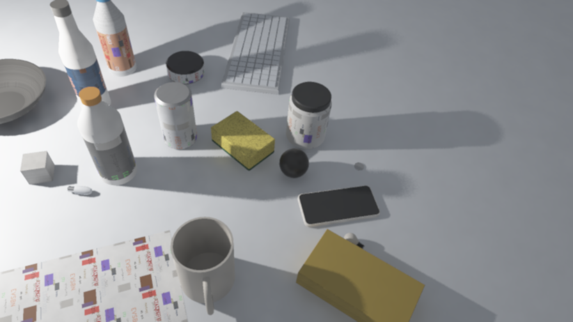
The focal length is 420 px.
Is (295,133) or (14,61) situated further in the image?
(14,61)

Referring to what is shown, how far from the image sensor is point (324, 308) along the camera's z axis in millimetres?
653

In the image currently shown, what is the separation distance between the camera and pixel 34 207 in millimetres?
727

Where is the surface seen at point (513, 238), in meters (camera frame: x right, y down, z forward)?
(0.409, 0.140, 0.760)

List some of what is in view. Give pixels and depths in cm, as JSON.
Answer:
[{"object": "bottle", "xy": [77, 53], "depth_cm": 76.9}, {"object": "mug", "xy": [203, 253], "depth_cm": 69.1}, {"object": "sponge", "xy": [243, 140], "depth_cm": 80.8}, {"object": "can", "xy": [176, 115], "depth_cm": 75.8}]

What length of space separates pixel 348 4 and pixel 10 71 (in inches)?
34.54

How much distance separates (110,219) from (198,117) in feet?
0.926

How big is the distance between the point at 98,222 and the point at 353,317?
1.482 feet

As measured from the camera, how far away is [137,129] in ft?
2.818

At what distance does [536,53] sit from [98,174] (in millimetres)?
1130

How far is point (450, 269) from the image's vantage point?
71.1 centimetres

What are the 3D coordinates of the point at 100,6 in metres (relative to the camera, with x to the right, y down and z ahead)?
(-0.371, -0.308, 0.841)

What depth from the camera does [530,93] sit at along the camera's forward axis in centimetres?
102.9

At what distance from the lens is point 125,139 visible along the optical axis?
71.6cm

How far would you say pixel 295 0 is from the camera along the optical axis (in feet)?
4.007

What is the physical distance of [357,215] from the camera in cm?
75.6

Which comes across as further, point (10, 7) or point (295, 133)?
point (10, 7)

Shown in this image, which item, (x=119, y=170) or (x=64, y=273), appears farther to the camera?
(x=119, y=170)
